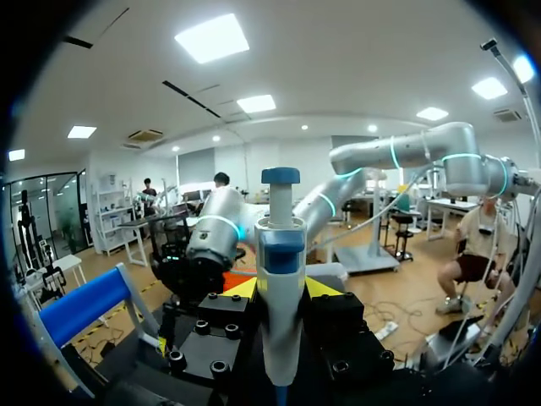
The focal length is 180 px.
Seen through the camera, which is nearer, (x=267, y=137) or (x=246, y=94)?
(x=246, y=94)

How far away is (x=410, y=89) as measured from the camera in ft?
5.697

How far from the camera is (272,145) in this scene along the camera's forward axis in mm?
5127

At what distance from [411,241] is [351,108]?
2.910 m

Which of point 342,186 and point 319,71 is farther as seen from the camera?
point 319,71

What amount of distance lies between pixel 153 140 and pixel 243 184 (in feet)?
9.924

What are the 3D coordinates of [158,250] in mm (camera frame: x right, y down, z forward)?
(-1174, 384, 1434)

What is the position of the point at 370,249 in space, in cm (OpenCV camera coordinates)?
(127.6, 52.7, 223.8)

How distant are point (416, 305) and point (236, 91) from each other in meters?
3.565

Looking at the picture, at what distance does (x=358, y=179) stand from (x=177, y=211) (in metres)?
2.242

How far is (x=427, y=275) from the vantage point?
1583 mm

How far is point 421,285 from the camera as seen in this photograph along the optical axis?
1444 mm

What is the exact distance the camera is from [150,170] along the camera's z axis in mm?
4545

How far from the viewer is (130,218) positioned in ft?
11.838

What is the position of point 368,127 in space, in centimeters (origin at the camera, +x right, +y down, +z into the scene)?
(231.7, -218.8, 389.7)

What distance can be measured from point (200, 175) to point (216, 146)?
1.129 m

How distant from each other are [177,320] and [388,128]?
522.8 cm

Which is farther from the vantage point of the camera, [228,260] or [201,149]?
[201,149]

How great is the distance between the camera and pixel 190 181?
574.7 centimetres

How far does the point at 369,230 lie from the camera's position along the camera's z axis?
12.032 feet

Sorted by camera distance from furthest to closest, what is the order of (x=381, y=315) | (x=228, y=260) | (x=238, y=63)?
(x=238, y=63)
(x=381, y=315)
(x=228, y=260)

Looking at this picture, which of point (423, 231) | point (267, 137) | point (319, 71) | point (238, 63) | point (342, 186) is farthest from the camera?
point (267, 137)

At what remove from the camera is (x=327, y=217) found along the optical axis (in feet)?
1.589
